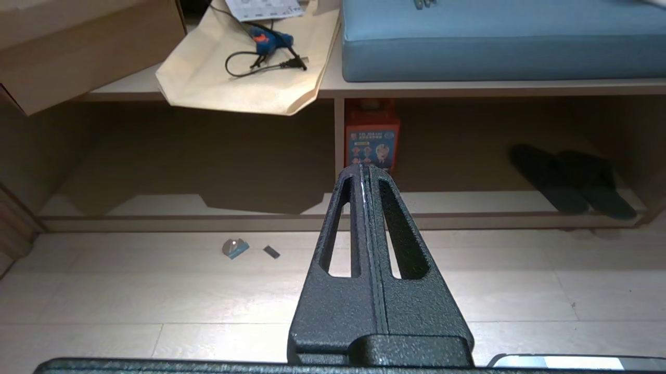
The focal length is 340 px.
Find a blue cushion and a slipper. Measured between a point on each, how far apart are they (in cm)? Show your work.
Blue cushion: at (468, 39), depth ≈ 58.4 cm
Slipper: at (539, 167), depth ≈ 95.8 cm
Gap in the image plane ≈ 40.0 cm
Depth gap = 95.8 − 58.4 = 37.4 cm
Total distance = √(gap in the image plane² + depth gap²) = √(40.0² + 37.4²) = 54.8 cm
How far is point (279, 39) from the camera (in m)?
0.719
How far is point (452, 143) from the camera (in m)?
1.035
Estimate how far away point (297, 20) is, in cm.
83.2
